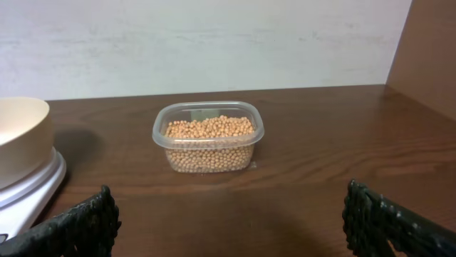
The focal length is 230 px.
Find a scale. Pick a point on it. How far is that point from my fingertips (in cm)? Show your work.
Where the fingertips would meet: pixel (225, 212), depth ≈ 9.5 cm
Scale: pixel (26, 195), depth ≈ 28.2 cm
Forward = object depth - fingertip depth = 28.2 - 9.5 = 18.7 cm
Right of the fingertips ≈ -24.6 cm
Down from the fingertips ≈ 5.0 cm
Straight-line distance = √(forward² + right² + down²) = √(18.7² + (-24.6)² + 5.0²) = 31.3 cm
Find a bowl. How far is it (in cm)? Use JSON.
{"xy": [29, 142], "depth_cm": 26.8}
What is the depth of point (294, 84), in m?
0.636
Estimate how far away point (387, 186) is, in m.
0.323
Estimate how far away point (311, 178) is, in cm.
33.9
